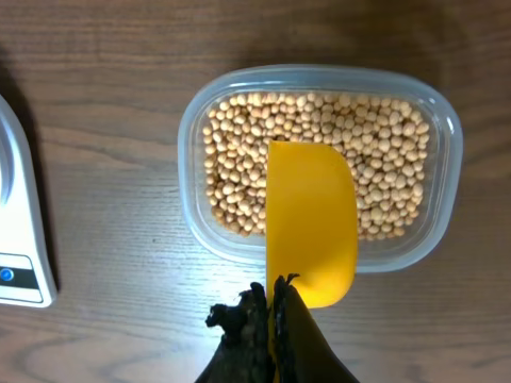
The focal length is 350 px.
Grasp planning: width of the yellow scoop at (311, 211)?
3.0 centimeters

Along whichever side is longest, how long is the yellow scoop at (311, 211)?
5.7 centimeters

Of the bowl at (389, 254) and the yellow scoop at (311, 211), which is a longer way from the camera?
the bowl

